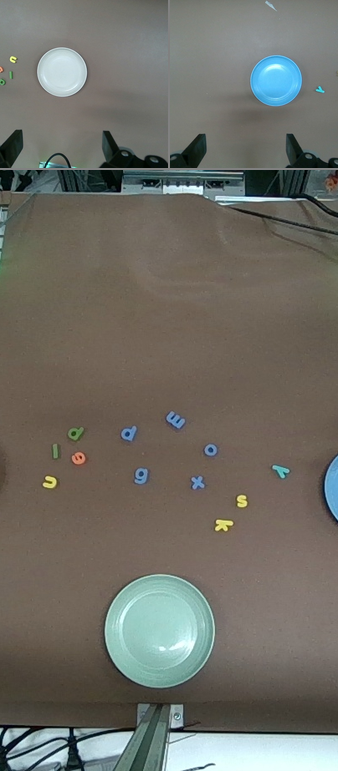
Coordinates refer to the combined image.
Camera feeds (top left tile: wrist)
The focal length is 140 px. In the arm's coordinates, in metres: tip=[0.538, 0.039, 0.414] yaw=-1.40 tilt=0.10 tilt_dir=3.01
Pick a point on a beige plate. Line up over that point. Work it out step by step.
Beige plate: pixel (62, 72)
Going straight down, the gripper lands at: (72, 77)
Offset right in the picture ≈ -0.039 m
Offset up in the picture ≈ 0.024 m
Picture right, in the arm's axes = (cos(yaw), sin(yaw)) = (cos(-1.40), sin(-1.40)) = (0.170, -0.985)
Picture up, in the arm's axes = (-sin(yaw), cos(yaw)) = (0.985, 0.170)
Move = offset right * picture right + offset up * picture up = -0.039 * (0.170, -0.985) + 0.024 * (0.985, 0.170) = (0.017, 0.042) m
New position = tip + move = (0.538, 0.039) + (0.017, 0.042) = (0.555, 0.081) m
Distance to move = sqrt(0.017^2 + 0.042^2) = 0.045 m
Already lined up (within 0.02 m)? 0.045 >= 0.02, so no
